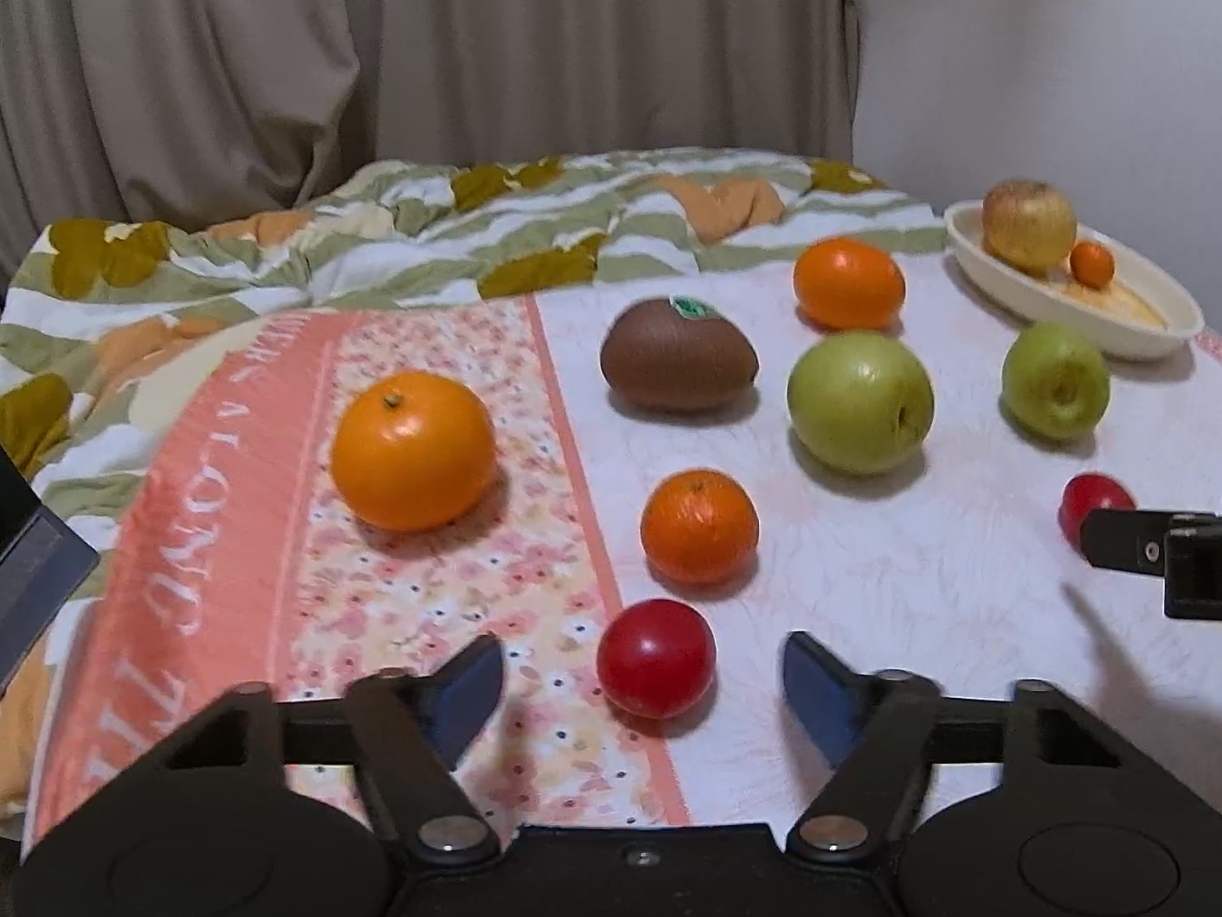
the small red tomato at <655, 657> aperture needed:
3.1 cm.
the small mandarin at <698, 526> z distance from camera:
18.9 cm.
larger camera distance the kiwi at <679, 354> or the small red tomato at <655, 657>:
The kiwi.
